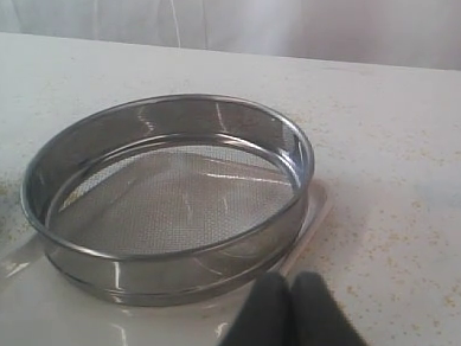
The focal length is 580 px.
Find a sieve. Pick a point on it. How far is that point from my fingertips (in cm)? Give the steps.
Where the fingertips would meet: pixel (285, 327), depth ≈ 12.0 cm
Sieve: pixel (165, 199), depth ≈ 47.8 cm
Ahead = object depth − fingertip depth = 47.8 − 12.0 = 35.8 cm
Right of the fingertips ≈ -9.4 cm
Down from the fingertips ≈ -0.4 cm
Straight-line distance = √(ahead² + right² + down²) = √(35.8² + (-9.4)² + (-0.4)²) = 37.0 cm
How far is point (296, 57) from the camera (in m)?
0.809
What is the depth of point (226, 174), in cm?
50.3
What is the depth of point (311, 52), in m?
0.797
